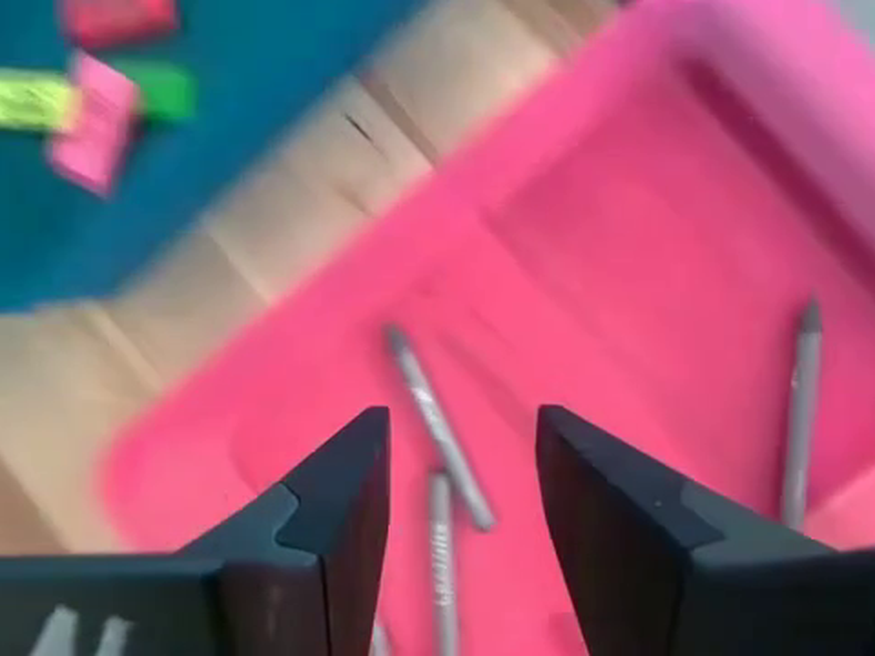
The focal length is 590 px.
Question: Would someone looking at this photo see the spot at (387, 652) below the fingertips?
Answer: yes

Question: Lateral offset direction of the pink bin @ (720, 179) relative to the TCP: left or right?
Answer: right

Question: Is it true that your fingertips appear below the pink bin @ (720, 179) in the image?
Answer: yes

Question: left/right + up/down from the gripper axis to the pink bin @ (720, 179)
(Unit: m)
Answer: right by 0.106 metres; up by 0.030 metres

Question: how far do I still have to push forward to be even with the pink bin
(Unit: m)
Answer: ~0.136 metres

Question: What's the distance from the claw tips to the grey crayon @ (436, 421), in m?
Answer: ~0.121 metres

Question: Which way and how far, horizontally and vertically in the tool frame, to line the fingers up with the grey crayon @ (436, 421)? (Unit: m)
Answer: left by 0.003 metres; down by 0.058 metres

